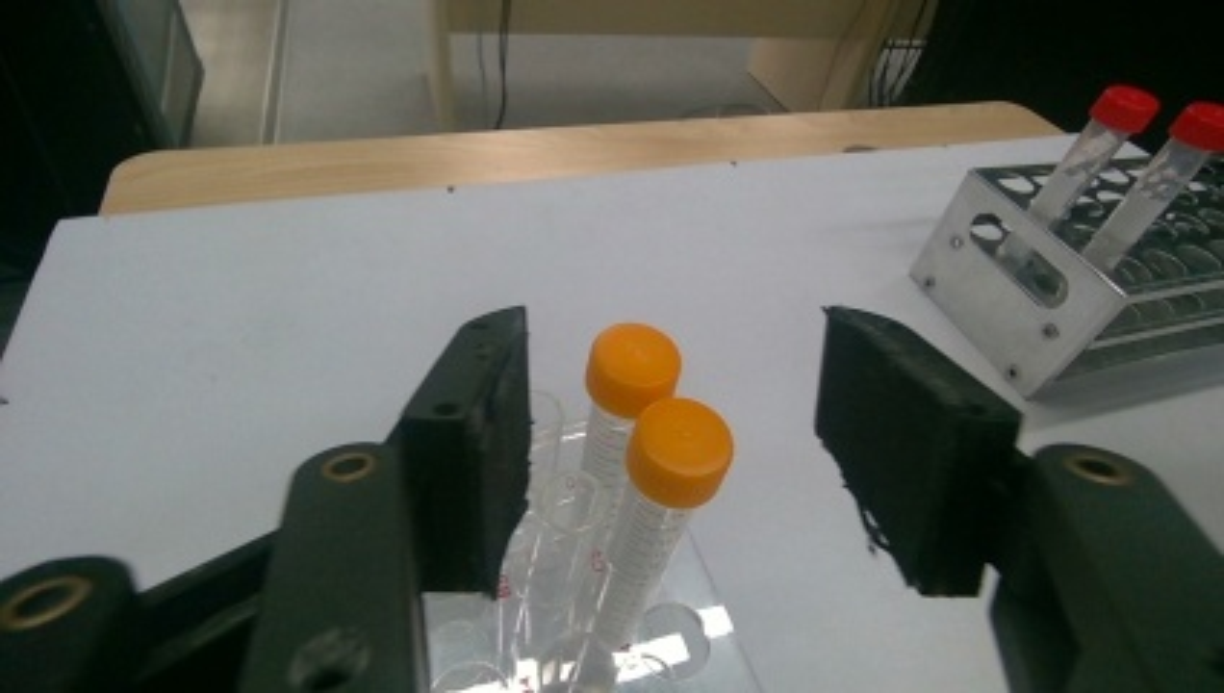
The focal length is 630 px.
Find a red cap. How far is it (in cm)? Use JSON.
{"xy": [1124, 108], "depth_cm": 26.1}
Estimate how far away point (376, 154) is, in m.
0.44
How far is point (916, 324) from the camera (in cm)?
35.0
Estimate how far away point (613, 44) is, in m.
2.31
